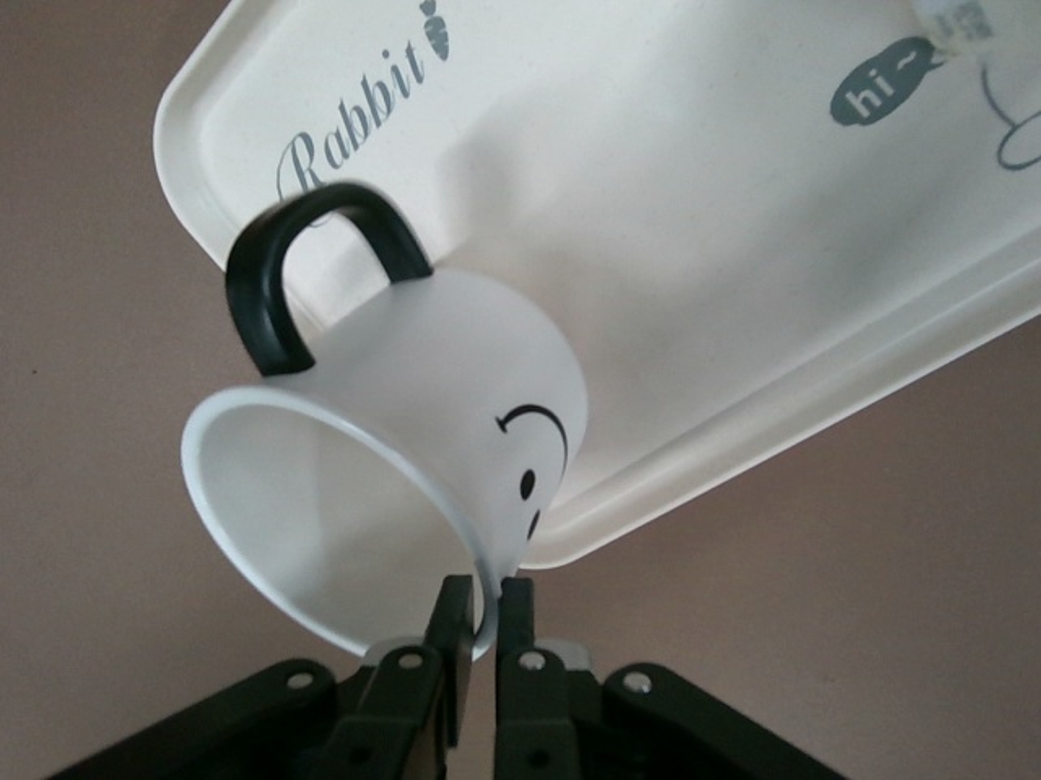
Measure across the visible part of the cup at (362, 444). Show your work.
Real size ≈ 10.5 cm
Endpoints: (288, 613), (440, 270)
Size in the image = √((440 - 288)² + (613 - 270)²) = 375 px
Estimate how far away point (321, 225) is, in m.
0.224
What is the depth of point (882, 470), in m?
0.220
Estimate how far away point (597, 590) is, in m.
0.267
